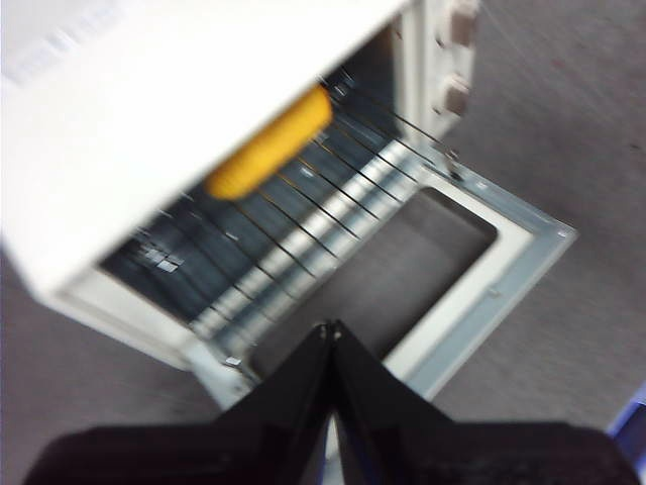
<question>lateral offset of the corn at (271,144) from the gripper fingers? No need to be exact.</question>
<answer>Left 0.05m</answer>
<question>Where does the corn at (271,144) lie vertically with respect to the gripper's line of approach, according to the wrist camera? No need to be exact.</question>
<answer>Up 0.02m</answer>
